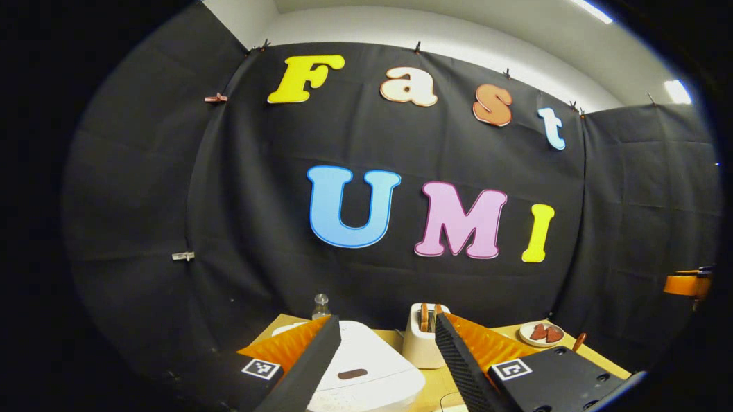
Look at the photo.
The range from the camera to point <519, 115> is 74.7 centimeters.
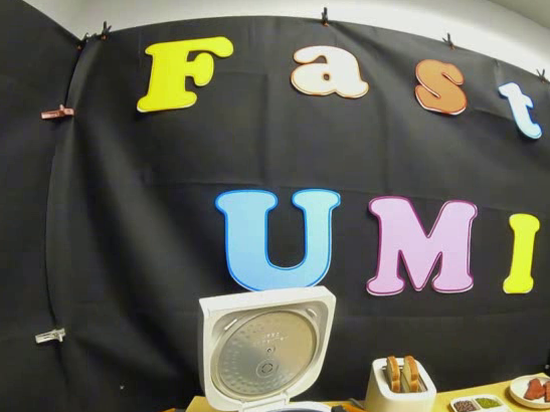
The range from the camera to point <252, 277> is 82.1 centimeters.
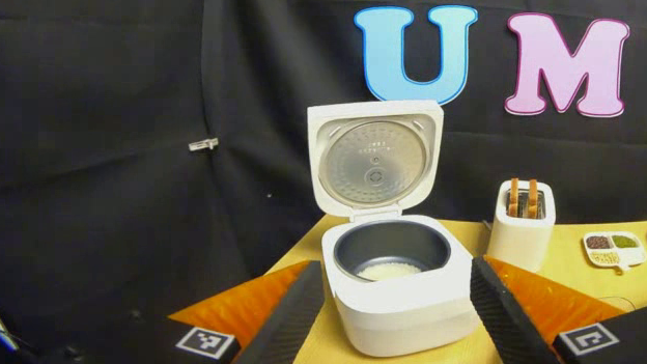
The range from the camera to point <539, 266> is 57.3 centimeters.
